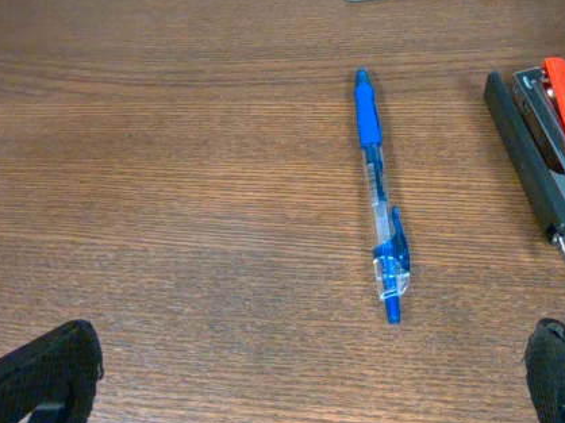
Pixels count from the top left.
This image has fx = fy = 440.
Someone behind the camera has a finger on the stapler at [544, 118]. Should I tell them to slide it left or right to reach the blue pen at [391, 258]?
Left
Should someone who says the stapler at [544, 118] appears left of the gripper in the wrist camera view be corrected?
Yes
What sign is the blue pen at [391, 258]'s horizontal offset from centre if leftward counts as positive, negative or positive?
Negative
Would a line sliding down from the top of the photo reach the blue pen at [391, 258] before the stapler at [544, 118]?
No
